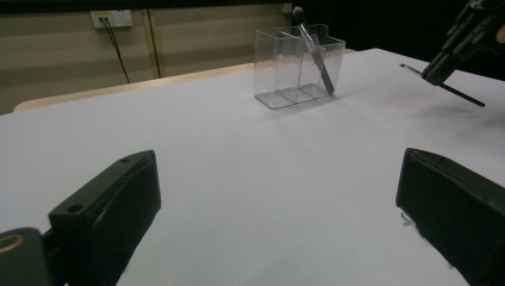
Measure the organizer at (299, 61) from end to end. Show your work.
Physical size ≈ 13.0 cm
Endpoints: (255, 66), (340, 66)
Size in the image = 340 − 255 = 85 px
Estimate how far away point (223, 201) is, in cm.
22.7
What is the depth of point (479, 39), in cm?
30.5
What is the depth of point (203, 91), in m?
0.424
